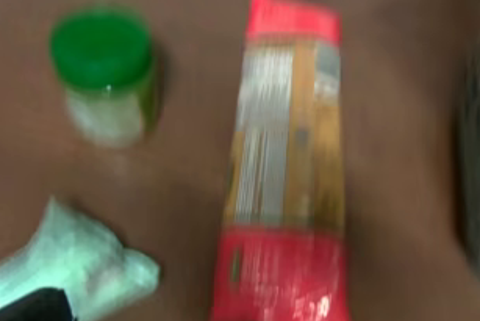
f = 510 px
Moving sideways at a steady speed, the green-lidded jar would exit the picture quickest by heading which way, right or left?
left
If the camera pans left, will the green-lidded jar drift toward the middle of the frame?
yes
